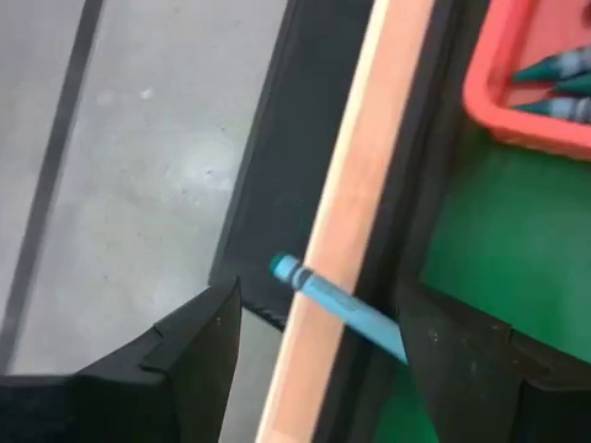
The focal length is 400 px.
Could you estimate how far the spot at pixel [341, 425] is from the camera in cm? Its depth is about 14.1 cm.
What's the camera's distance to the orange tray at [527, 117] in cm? 9.1 cm or so.
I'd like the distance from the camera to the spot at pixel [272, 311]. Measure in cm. Roughly 51.9 cm.
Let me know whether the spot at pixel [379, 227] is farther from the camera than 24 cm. nope
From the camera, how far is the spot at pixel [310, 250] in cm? Maybe 16.6 cm.
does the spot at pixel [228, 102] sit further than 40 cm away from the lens yep
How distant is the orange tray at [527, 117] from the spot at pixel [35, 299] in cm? Roughly 148.5 cm.
